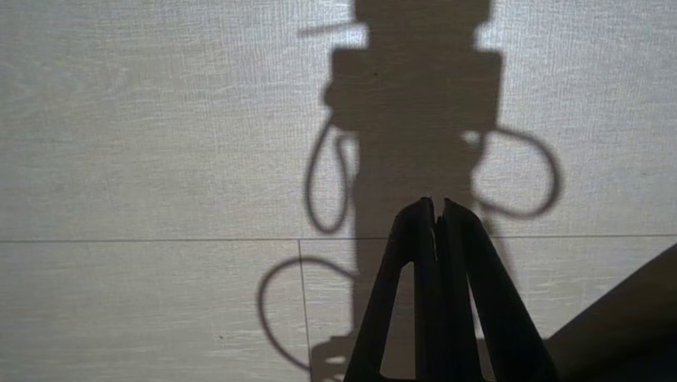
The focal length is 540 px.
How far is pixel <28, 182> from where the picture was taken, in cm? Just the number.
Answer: 47.7
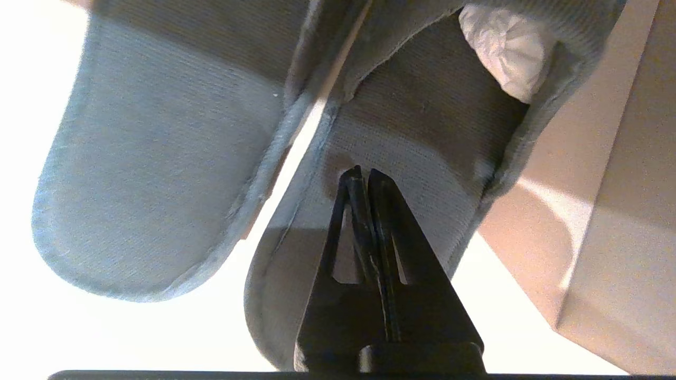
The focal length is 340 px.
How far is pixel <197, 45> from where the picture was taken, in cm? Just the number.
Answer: 12.7
